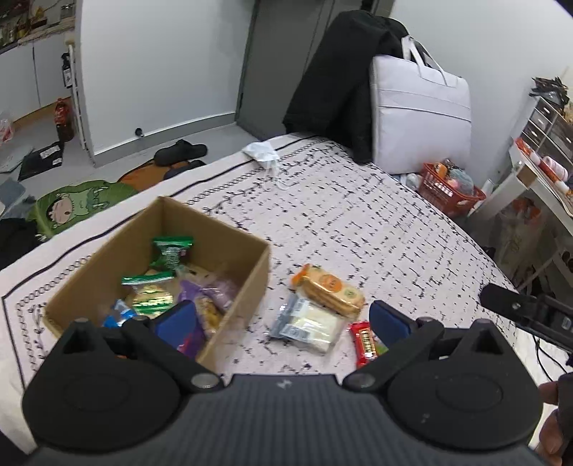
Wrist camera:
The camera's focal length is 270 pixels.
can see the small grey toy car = N
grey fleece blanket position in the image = Not in view
